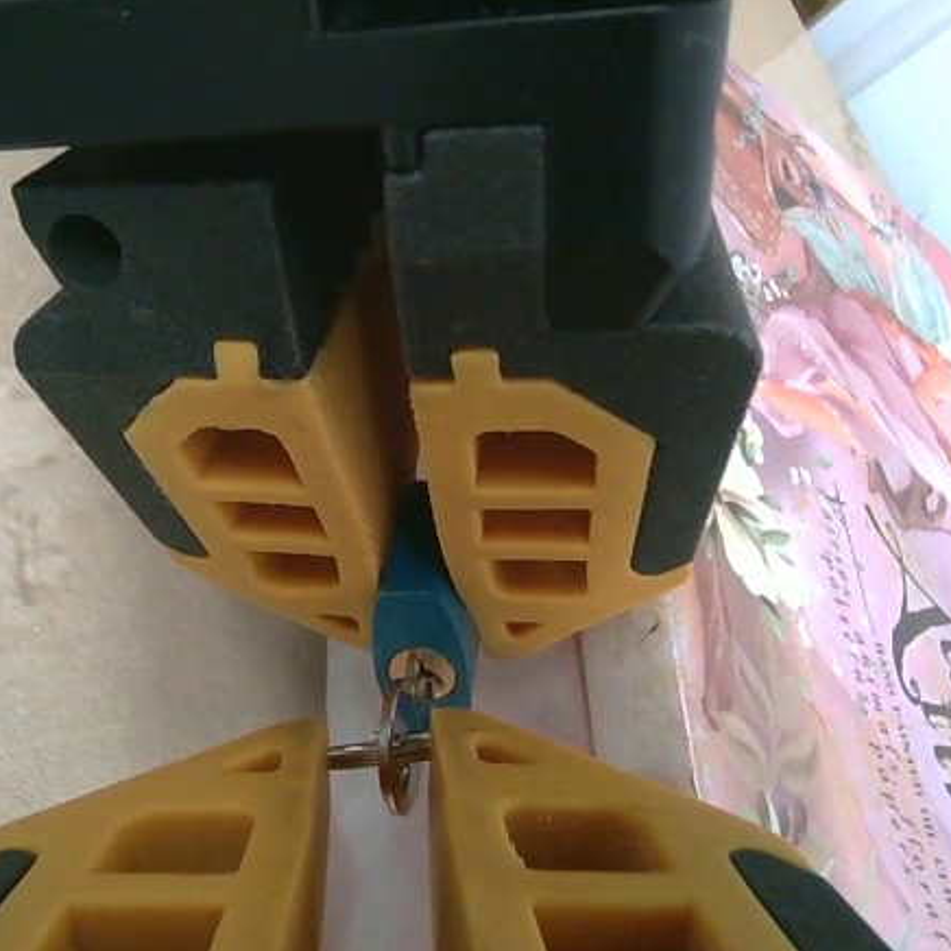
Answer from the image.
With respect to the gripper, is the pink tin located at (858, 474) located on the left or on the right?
It's right for the pink tin located at (858, 474).
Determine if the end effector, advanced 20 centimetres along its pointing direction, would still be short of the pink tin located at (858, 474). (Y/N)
N.
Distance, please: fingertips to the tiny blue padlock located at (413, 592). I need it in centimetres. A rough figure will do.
The gap is 2 centimetres.
